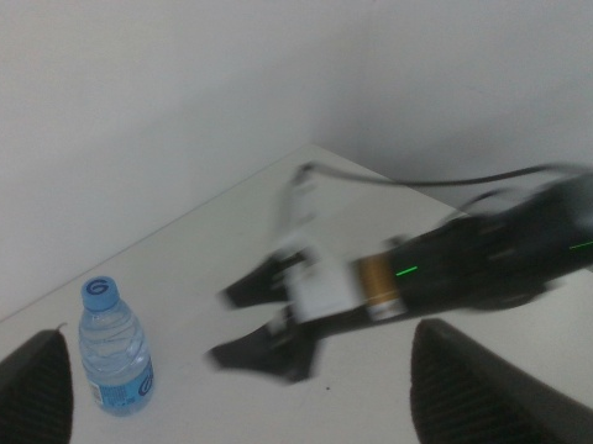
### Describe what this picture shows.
A clear plastic bottle with a blue cap stands on a pale surface near a wall, while a blurry black robot arm with a gripper reaches in from the right.

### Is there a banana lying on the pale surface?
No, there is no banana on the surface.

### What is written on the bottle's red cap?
The cap is blue, not red.

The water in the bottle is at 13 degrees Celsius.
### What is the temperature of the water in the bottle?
13 degrees Celsius

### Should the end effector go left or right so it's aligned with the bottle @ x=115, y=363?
Relative to the gripper, the bottle @ x=115, y=363 is on the left.

